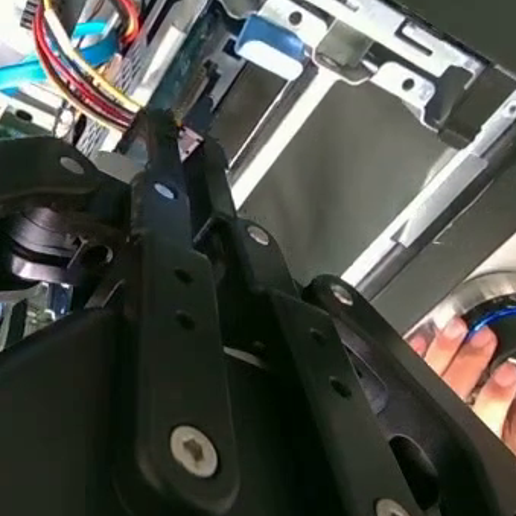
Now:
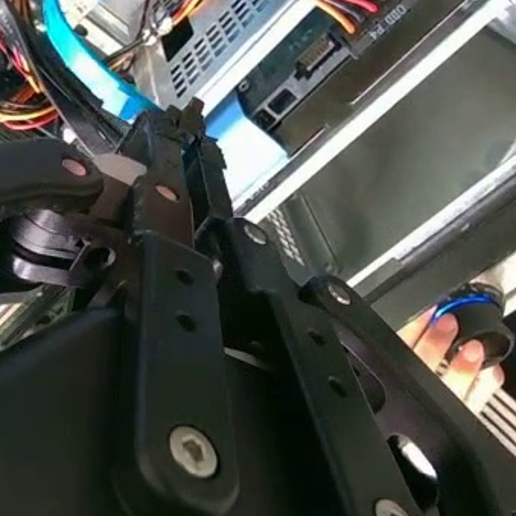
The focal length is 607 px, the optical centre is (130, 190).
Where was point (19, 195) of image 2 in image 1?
on the gripper
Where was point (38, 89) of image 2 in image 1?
out of view
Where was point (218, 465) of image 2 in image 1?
on the gripper
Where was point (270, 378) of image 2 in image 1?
on the gripper
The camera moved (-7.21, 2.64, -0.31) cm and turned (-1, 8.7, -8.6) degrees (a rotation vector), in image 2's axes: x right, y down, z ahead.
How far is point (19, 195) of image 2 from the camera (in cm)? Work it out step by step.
In image 1: it moves with the camera, so can't triangulate
Estimated depth ≈ 9.8 cm
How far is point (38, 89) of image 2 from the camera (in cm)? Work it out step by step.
In image 1: out of view, so can't triangulate
Estimated depth ≈ 25.8 cm
